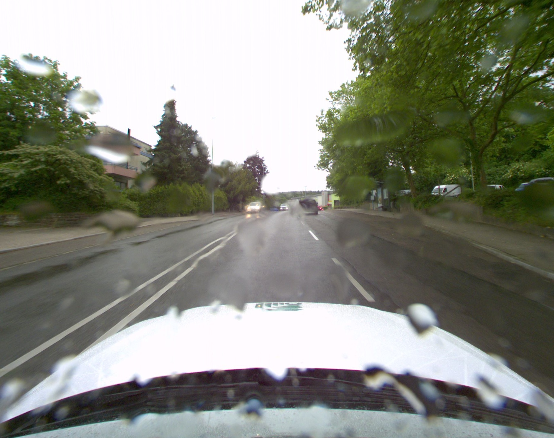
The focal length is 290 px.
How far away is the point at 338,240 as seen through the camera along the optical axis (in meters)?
9.64

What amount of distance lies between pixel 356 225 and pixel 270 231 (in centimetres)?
522

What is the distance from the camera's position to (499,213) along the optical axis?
11.8m

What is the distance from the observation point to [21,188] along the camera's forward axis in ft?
49.5

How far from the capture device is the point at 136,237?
36.7ft

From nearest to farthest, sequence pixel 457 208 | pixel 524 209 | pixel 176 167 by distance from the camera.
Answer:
pixel 524 209
pixel 457 208
pixel 176 167

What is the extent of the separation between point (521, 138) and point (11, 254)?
81.1 feet

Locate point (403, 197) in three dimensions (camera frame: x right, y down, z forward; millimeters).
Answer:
(10587, -1783, 23934)

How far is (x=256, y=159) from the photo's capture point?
2761 inches

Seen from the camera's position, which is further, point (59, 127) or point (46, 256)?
point (59, 127)

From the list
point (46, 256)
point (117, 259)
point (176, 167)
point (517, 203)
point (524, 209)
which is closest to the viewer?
point (117, 259)

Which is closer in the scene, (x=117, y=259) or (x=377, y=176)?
(x=117, y=259)

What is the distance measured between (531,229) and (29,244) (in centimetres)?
1621

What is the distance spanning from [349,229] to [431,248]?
5.04 meters

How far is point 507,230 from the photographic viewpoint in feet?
33.6

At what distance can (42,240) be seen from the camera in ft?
32.1

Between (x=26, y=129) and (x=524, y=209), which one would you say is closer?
(x=524, y=209)

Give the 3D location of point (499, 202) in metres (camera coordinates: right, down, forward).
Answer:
(9.77, -0.75, 12.64)

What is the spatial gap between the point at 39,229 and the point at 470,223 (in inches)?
747

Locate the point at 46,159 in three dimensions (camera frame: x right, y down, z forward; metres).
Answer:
(-11.47, -2.93, 13.89)

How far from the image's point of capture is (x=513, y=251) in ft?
23.2

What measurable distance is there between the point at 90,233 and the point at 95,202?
18.0 feet

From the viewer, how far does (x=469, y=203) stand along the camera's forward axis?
14.2 metres
